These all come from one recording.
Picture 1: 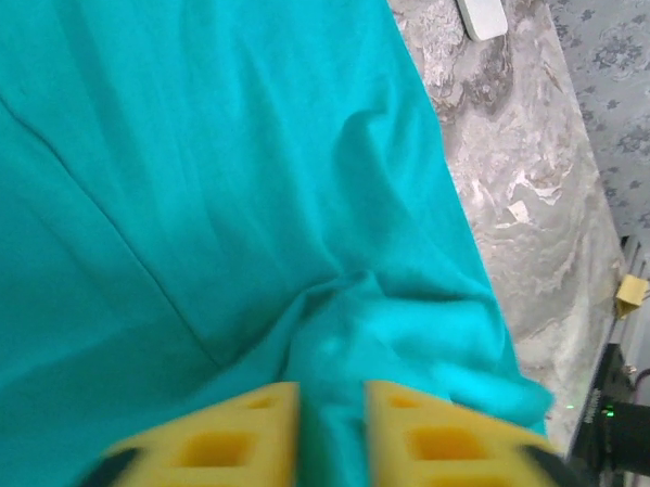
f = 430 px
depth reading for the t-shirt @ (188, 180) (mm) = 157
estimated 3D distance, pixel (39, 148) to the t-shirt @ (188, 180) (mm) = 47
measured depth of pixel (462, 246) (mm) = 278
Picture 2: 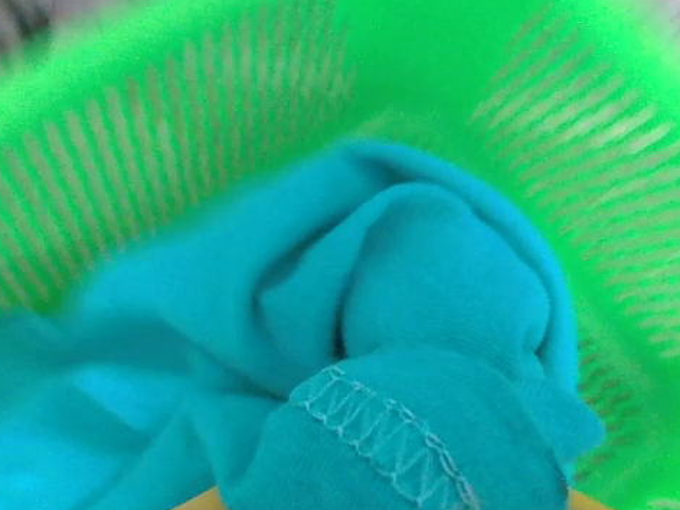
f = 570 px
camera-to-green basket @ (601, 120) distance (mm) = 188
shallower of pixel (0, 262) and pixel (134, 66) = pixel (134, 66)
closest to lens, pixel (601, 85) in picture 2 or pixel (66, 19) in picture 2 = pixel (601, 85) in picture 2
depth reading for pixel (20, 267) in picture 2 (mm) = 231
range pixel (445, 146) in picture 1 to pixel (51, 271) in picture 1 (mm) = 246
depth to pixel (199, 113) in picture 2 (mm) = 222
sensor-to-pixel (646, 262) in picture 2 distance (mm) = 199
